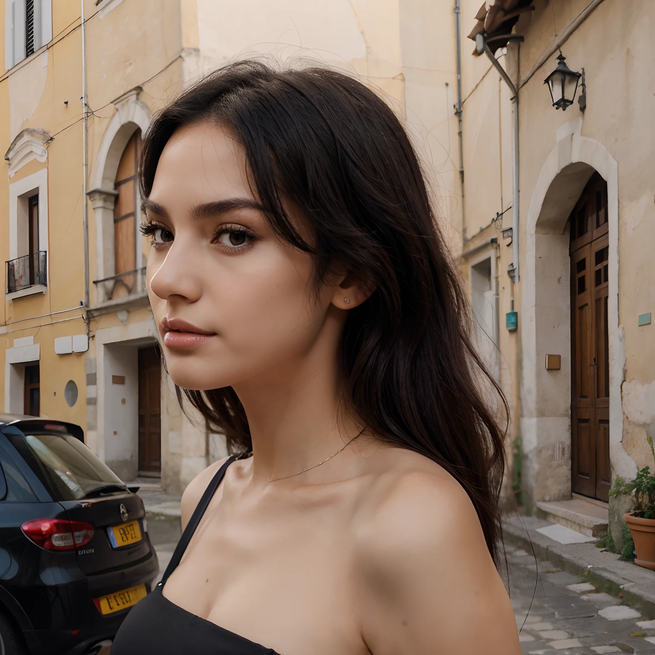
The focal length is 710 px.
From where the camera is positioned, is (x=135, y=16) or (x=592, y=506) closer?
(x=592, y=506)

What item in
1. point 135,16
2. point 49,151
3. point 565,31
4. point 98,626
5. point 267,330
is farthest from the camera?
point 49,151

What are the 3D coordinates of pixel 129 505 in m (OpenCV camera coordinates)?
(-1.05, 0.94, 3.78)

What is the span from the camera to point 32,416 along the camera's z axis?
11.9 ft

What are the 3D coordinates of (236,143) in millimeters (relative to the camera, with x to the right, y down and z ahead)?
(-141, -286, 1104)

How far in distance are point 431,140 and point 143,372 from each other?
6.28 meters

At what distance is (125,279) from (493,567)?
1175 cm

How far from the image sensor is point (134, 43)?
1148 cm

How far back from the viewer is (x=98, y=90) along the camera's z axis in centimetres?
1234

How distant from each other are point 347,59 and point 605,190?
19.6ft

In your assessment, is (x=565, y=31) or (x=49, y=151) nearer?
(x=565, y=31)

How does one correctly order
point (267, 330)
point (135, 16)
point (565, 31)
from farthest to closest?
point (135, 16), point (565, 31), point (267, 330)

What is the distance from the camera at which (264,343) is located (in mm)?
1089

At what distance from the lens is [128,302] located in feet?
38.0

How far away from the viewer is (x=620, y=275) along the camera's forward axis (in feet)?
18.5

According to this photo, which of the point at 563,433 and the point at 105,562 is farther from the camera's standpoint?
the point at 563,433

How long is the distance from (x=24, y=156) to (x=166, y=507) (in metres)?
8.65

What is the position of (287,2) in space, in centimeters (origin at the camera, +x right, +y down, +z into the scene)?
(-62, -502, 1098)

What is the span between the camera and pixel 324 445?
1227 millimetres

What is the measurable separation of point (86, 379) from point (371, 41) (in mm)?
7553

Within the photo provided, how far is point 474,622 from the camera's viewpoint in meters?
0.86

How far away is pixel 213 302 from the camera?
107 centimetres

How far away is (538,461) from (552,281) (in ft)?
6.07
